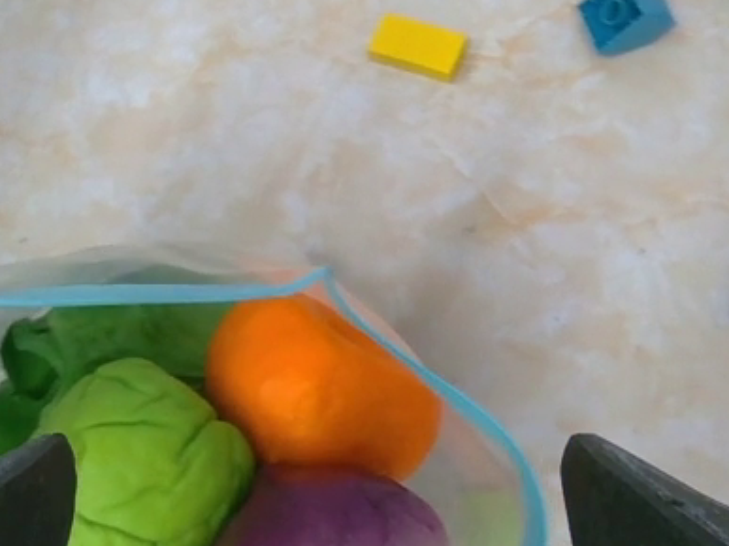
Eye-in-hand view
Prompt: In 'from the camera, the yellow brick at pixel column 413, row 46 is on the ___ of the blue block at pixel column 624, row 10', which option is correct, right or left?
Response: Left.

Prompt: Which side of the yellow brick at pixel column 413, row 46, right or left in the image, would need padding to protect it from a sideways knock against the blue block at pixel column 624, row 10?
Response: Right.

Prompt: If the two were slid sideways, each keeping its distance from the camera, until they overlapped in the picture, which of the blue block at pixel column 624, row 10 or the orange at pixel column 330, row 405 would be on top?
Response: The orange.

